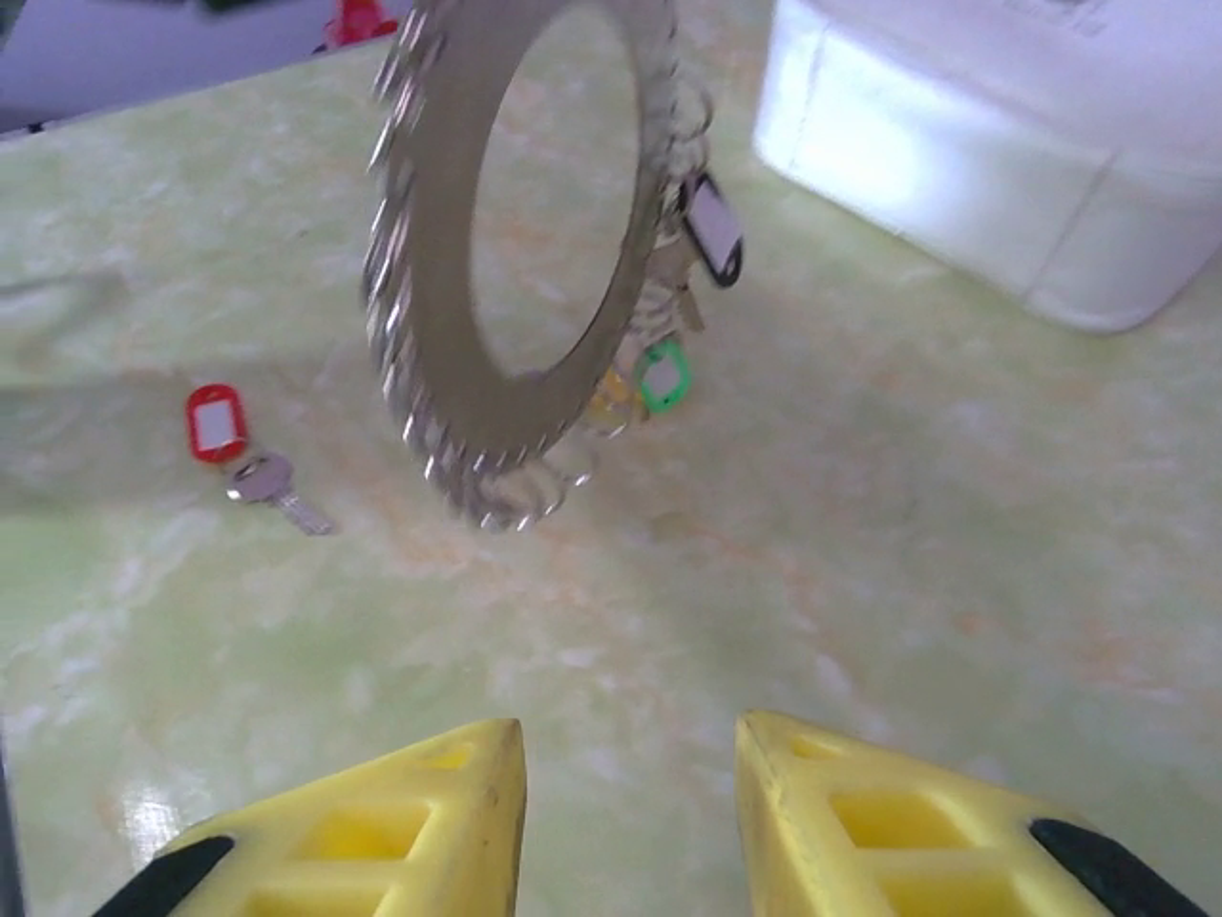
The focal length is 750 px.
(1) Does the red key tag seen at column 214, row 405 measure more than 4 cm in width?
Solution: No
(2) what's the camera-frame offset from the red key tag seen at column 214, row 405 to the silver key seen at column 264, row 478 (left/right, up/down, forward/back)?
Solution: Right 3.1 cm; down 3.2 cm; back 1.8 cm
